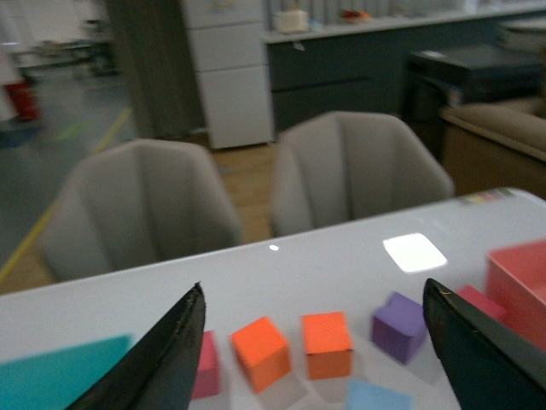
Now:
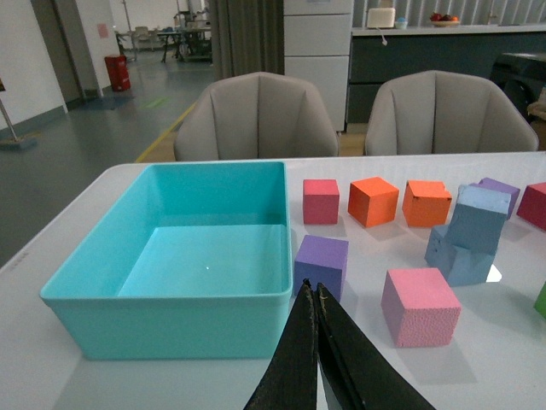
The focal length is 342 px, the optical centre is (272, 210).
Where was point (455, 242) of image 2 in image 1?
out of view
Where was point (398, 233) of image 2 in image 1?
[298, 396]
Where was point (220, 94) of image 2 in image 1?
[93, 174]
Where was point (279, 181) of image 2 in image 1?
hidden
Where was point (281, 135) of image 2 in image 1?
[176, 212]
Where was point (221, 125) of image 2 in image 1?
[100, 213]
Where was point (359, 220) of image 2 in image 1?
[249, 380]
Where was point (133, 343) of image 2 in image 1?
out of view
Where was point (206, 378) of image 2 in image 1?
out of view
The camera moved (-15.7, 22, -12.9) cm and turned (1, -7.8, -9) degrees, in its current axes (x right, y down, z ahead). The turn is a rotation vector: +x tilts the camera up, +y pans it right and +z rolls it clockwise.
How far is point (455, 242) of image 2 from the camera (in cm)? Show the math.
In image 1: out of view, so can't triangulate
Depth ≈ 42.5 cm
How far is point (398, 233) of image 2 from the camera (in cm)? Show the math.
In image 1: (298, 396)
Lens distortion: small
Corrected for the turn = (298, 396) rotated by (-1, 7.8, 9) degrees = (315, 412)
Shift in y = 412 - 233 = 179 px
Pixels from centre = 412 - 210 = 202 px
Depth = (focal length × move down - pixels from centre × move ahead) / shift = (342 × 22 - 202 × (-12.9)) / 179 = (7524 - (-2605.8)) / 179 = 10129.8 / 179 = 56.6 cm
